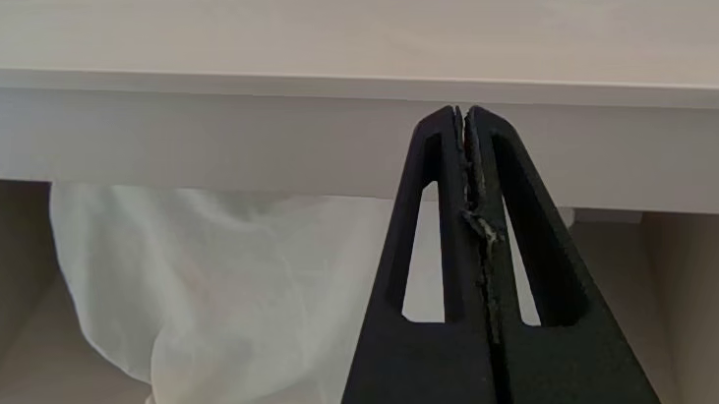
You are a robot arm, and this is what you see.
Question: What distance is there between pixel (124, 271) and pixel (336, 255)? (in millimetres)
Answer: About 237 millimetres, straight-line.

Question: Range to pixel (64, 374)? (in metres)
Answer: Looks like 0.816 metres.

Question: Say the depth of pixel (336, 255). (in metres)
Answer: Maybe 0.627 metres.

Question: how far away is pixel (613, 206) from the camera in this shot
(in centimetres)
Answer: Close to 39.6 centimetres.

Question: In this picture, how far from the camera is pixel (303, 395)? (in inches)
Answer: Maybe 28.9 inches.

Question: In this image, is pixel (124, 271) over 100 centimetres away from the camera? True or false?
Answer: false

